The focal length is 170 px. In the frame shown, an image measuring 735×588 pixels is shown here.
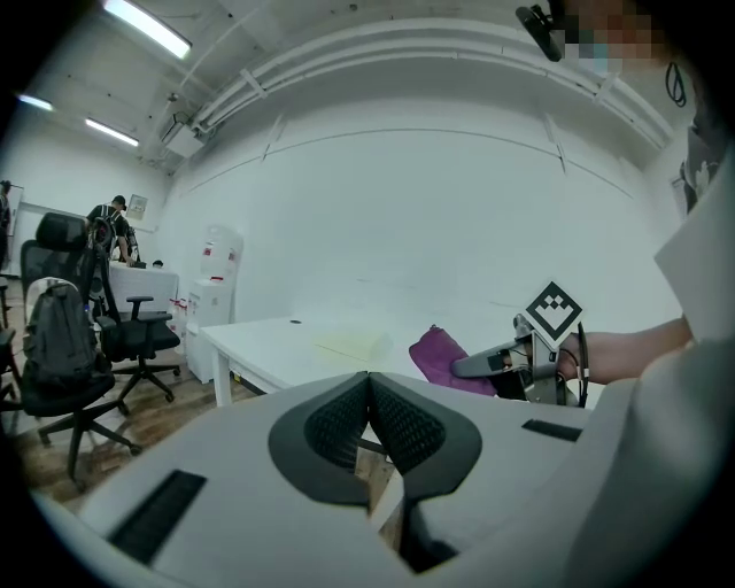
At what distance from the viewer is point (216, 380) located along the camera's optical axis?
0.54 m

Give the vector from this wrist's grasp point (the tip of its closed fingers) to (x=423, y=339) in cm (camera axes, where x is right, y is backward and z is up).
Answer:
(8.2, -15.8, -2.2)

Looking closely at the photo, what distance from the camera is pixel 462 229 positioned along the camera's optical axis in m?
0.86

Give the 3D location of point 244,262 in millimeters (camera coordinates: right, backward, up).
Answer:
(-1076, -1312, 264)

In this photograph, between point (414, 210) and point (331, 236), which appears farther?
point (331, 236)

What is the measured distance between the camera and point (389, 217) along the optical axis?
0.97 m

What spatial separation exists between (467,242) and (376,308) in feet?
2.05

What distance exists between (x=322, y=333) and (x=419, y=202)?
3.020 ft

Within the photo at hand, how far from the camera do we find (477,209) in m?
0.83

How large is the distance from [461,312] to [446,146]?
1.08m

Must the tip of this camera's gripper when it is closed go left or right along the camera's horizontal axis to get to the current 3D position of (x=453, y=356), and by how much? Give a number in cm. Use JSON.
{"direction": "right", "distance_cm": 12.2}

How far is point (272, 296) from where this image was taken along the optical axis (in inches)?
46.69

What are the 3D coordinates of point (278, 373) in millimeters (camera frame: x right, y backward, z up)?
(-246, -423, -225)

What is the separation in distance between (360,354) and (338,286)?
509 mm

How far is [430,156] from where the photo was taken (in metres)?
0.92

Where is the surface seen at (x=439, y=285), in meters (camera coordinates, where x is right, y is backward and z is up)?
(0.379, -0.879, 0.039)

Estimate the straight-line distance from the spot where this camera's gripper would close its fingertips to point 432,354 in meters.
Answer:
0.18

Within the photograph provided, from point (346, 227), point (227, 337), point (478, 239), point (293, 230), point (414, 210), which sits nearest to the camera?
point (227, 337)

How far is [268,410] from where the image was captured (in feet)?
0.21

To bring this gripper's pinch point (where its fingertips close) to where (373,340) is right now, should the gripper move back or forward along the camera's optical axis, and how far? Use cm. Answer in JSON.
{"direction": "forward", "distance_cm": 60.8}

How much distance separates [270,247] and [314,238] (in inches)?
16.25

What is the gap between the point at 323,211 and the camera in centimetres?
110.5

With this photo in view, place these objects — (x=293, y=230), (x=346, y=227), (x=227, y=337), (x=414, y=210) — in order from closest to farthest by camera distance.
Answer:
(x=227, y=337)
(x=414, y=210)
(x=346, y=227)
(x=293, y=230)

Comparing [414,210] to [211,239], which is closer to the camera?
[414,210]

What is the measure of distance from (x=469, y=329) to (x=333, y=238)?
95.5 cm

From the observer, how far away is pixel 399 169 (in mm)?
973
